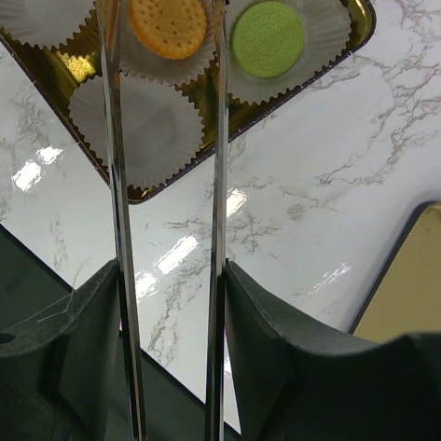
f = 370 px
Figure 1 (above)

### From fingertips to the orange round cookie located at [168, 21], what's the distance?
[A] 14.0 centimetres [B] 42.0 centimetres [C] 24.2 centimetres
[A]

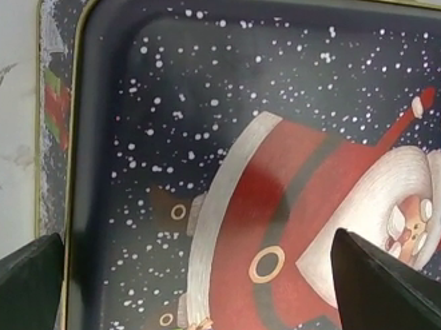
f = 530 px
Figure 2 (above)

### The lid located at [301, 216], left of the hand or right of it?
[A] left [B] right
[B]

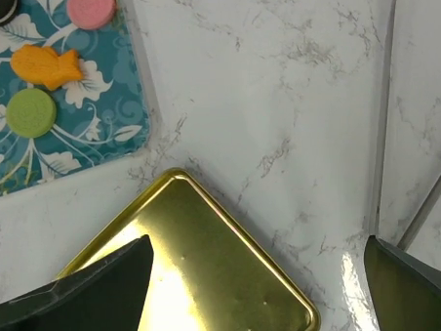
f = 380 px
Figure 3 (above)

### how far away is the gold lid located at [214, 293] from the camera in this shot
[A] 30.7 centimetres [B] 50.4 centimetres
[A]

